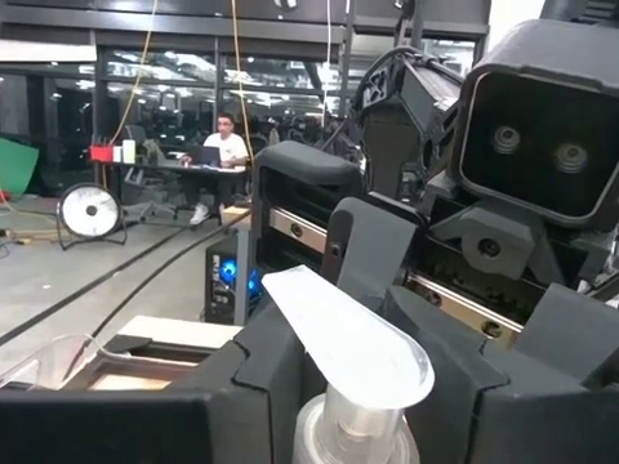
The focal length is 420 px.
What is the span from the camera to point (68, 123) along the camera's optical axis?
4.66m

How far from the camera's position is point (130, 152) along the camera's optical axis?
3958mm

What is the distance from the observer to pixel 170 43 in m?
4.38

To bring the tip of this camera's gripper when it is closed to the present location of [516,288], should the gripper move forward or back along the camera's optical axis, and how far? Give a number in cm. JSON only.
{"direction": "forward", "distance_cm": 2.7}

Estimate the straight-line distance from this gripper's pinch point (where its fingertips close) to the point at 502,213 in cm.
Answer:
5.7

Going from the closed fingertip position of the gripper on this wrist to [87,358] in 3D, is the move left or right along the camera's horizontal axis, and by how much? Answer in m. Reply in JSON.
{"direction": "left", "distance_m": 0.321}

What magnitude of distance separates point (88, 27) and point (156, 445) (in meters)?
5.46

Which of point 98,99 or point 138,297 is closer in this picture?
point 138,297

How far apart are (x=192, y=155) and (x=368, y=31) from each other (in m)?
2.11

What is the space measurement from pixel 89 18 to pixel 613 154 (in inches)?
213.89

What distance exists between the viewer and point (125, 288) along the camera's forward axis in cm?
300.5

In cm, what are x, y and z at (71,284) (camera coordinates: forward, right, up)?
(297.8, -171.0, -37.6)

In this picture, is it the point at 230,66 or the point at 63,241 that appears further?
the point at 230,66

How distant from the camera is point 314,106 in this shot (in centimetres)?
434.8

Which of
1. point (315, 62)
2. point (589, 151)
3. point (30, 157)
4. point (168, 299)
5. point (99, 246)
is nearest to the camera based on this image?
point (589, 151)

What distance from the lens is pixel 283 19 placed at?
4.22 m

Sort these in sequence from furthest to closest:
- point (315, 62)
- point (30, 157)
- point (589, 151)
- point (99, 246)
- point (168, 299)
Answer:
point (30, 157)
point (315, 62)
point (99, 246)
point (168, 299)
point (589, 151)

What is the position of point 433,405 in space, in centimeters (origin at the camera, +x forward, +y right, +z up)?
(7.5, 2.3, -3.2)

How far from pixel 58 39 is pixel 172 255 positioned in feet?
9.49

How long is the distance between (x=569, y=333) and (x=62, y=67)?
556.3 cm

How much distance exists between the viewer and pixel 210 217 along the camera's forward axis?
178.19 inches

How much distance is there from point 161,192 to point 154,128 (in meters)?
0.69

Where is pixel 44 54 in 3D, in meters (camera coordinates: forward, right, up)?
(4.558, -2.912, 1.948)

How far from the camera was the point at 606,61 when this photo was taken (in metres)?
0.11

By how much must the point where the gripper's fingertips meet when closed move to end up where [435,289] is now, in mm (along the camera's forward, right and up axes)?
(29, 32, 1)

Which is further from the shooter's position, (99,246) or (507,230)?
(99,246)

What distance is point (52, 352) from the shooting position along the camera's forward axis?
1.616 ft
